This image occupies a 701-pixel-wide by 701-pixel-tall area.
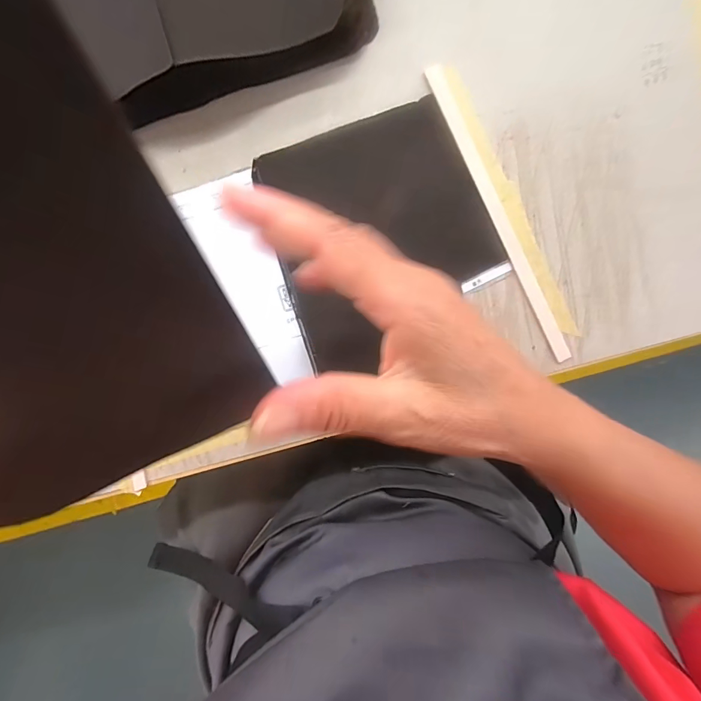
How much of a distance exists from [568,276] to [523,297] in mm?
34

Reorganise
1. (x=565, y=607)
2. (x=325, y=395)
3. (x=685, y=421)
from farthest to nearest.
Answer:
(x=685, y=421), (x=565, y=607), (x=325, y=395)

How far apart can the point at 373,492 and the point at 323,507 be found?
0.048m

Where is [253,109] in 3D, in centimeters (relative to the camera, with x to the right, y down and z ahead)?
(-6.7, -16.7, 26.8)

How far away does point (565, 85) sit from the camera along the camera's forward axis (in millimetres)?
258

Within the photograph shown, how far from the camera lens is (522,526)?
344 millimetres

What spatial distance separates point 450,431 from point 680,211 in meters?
0.254

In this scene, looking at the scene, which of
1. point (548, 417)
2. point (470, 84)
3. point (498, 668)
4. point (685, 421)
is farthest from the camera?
point (685, 421)

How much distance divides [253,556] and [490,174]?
1.193 feet

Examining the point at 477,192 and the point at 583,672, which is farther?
the point at 477,192

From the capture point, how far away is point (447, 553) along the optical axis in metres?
0.284

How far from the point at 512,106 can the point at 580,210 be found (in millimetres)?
85

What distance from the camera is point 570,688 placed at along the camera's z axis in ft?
0.543

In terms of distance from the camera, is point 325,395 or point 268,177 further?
point 268,177

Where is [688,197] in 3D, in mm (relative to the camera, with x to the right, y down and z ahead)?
(230, -104, 264)

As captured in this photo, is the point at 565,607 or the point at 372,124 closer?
the point at 565,607

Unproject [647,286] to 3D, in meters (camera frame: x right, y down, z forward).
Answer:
(0.206, -0.044, 0.269)

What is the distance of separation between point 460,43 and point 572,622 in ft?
1.156

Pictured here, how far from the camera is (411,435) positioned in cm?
14.7

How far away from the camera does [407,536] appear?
0.303m

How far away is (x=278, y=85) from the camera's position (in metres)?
0.263

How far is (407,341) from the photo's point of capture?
0.146 metres

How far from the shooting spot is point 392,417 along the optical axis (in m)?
0.144
